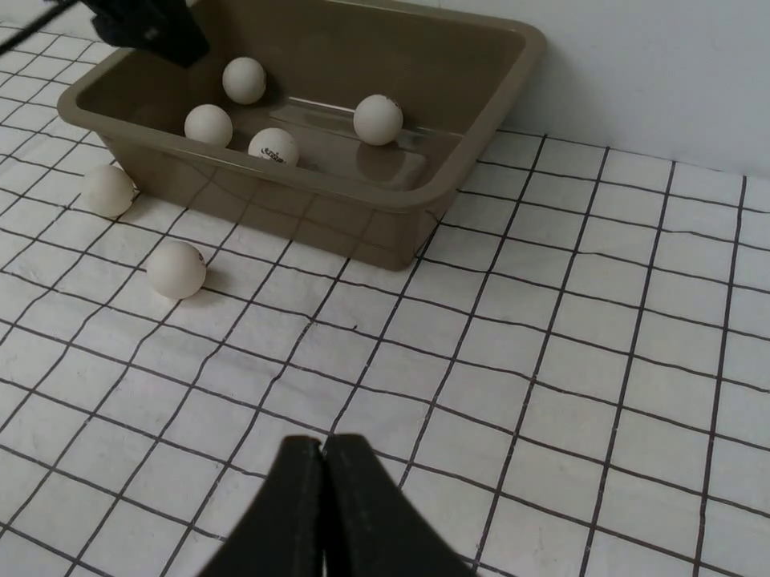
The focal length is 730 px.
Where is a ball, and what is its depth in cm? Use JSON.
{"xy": [376, 114], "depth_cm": 59.5}
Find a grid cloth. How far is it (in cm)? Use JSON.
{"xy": [30, 417], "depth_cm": 46.5}
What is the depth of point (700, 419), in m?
0.41
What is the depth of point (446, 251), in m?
0.53
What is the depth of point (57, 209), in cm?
61.2
